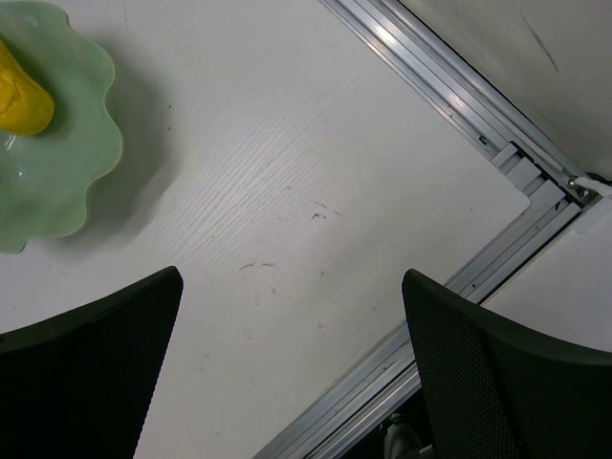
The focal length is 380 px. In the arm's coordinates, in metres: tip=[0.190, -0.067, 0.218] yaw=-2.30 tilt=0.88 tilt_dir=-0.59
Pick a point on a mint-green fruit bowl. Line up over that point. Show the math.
Mint-green fruit bowl: pixel (50, 169)
Going straight down, the gripper lands at: (336, 249)
Offset right in the picture ≈ -0.306 m
Offset up in the picture ≈ 0.079 m
Picture right, in the arm's axes = (cos(yaw), sin(yaw)) = (cos(-2.30), sin(-2.30)) = (-0.666, -0.746)
Picture up, in the arm's axes = (-sin(yaw), cos(yaw)) = (0.746, -0.666)
Move = offset right × picture right + offset up × picture up = -0.306 × (-0.666, -0.746) + 0.079 × (0.746, -0.666) = (0.263, 0.176) m
New position = tip + move = (0.190, -0.067) + (0.263, 0.176) = (0.453, 0.109) m
Distance to move = √(0.263² + 0.176²) = 0.316 m
Lined up to begin with (within 0.02 m)? 0.316 ≥ 0.02, so no
